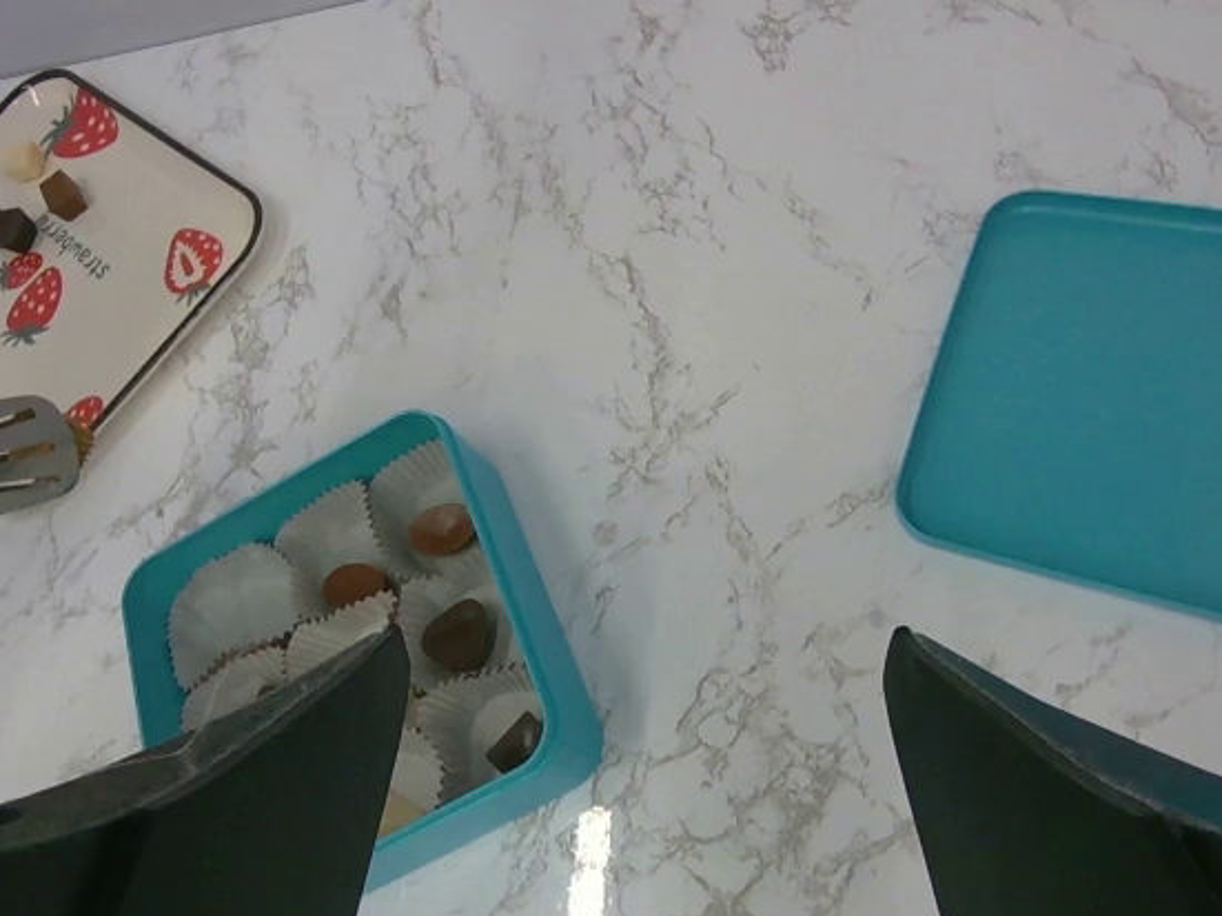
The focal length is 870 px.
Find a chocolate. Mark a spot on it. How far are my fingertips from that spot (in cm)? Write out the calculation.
Where the fingertips would meet: pixel (641, 655), depth ≈ 14.9 cm
Chocolate: pixel (457, 642), depth ≈ 40.2 cm
Forward = object depth - fingertip depth = 40.2 - 14.9 = 25.3 cm
Right of the fingertips ≈ -8.8 cm
Down from the fingertips ≈ 2.9 cm
Total distance = √(forward² + right² + down²) = √(25.3² + (-8.8)² + 2.9²) = 26.9 cm
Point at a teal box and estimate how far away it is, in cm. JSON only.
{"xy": [564, 759], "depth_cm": 34.8}
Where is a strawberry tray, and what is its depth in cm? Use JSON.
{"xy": [67, 320], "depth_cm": 59.2}
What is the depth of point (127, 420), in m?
0.544
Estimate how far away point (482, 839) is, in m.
0.386
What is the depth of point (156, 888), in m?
0.076
